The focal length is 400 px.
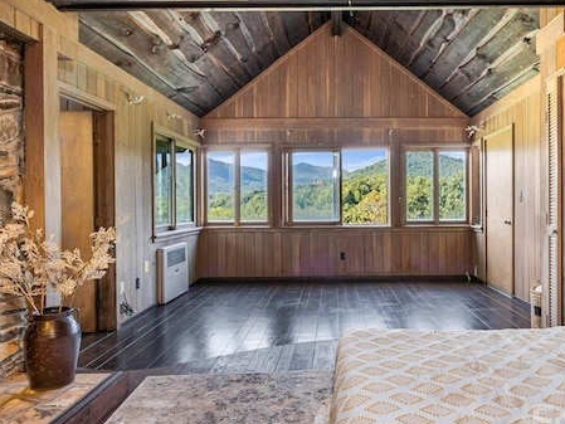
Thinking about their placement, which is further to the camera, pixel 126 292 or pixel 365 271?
pixel 365 271

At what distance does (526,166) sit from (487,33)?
5.06 ft

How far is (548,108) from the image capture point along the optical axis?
3060 millimetres

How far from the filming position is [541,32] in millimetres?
3112

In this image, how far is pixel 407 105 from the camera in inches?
240

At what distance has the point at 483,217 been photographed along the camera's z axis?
5.69m

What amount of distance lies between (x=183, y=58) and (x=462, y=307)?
4119mm

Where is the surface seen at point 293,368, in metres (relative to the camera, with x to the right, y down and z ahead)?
(0.08, 1.11, 2.84)

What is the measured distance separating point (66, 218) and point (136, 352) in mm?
1459

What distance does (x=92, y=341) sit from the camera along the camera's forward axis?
342 cm

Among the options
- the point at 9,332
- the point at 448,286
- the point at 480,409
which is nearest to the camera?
the point at 480,409

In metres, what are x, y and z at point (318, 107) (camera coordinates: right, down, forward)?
(0.56, -1.59, 6.15)

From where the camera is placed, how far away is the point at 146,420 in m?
2.14

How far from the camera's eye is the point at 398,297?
495 centimetres

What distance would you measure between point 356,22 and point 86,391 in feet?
18.5

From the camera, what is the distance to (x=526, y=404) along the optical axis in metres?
1.25

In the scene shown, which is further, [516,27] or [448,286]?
[448,286]

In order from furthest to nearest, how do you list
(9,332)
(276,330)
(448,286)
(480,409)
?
1. (448,286)
2. (276,330)
3. (9,332)
4. (480,409)

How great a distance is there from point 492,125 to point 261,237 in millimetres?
3636

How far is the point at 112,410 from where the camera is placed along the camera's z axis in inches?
90.8

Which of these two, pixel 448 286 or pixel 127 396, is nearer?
pixel 127 396

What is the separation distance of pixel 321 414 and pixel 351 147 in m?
4.71

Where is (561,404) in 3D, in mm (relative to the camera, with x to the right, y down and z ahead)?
(871, 601, 1236)
